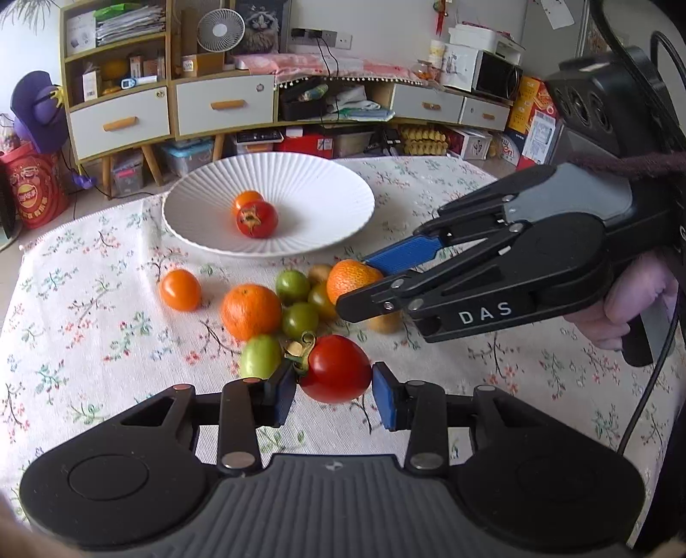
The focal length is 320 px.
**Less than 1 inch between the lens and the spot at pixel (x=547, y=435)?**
no

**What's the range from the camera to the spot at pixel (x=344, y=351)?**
That's 14 centimetres.

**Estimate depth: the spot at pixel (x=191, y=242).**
The camera is 23 centimetres from the spot at pixel (x=191, y=242).

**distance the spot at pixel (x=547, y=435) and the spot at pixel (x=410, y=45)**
Straight line: 182 centimetres.

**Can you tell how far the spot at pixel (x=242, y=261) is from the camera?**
Around 27 centimetres.

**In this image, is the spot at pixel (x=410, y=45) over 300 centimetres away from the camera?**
no

